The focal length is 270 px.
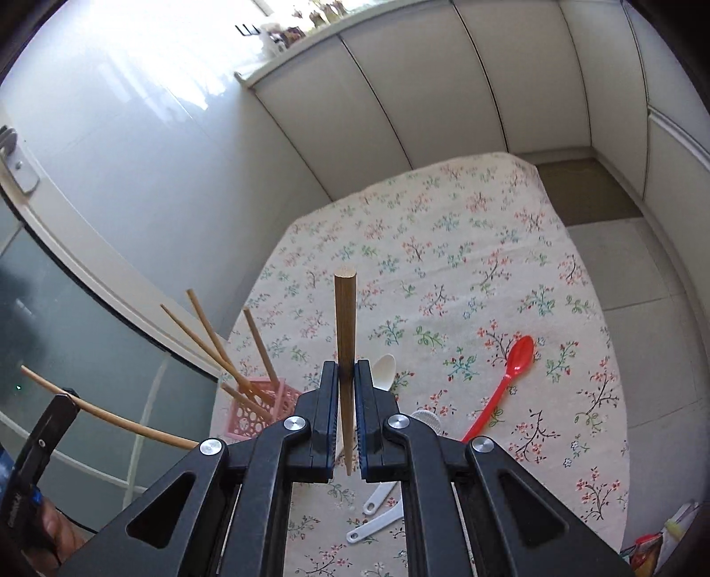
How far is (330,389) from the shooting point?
101 mm

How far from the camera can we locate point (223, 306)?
2.191 feet

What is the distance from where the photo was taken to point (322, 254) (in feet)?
1.823

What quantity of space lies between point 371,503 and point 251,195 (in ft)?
2.800

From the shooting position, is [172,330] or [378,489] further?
[172,330]

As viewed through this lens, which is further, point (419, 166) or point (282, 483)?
point (419, 166)

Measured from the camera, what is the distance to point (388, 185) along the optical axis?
57.6 centimetres

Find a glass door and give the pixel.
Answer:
[67, 311]

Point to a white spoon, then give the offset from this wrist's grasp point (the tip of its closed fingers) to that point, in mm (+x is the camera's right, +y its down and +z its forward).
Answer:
(384,366), offset (45, 45, 193)

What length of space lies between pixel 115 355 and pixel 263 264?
0.545 meters

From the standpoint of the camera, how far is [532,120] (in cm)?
65.7

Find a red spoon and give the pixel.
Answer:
(504, 382)

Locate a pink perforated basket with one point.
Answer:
(260, 406)

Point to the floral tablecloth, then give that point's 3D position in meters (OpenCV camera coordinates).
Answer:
(444, 231), at (0.164, -0.115, 0.427)

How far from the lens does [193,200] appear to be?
1.975ft

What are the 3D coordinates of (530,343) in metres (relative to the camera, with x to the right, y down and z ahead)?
(0.202, 0.048, 0.248)

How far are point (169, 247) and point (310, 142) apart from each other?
28.84 inches

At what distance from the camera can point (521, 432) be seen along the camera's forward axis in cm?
21.0

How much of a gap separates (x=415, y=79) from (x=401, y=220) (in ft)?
2.092

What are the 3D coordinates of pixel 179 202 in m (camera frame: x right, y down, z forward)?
(-0.423, -0.245, 0.561)

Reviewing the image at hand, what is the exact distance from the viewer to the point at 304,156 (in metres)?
1.037

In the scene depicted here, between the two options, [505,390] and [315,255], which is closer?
[505,390]
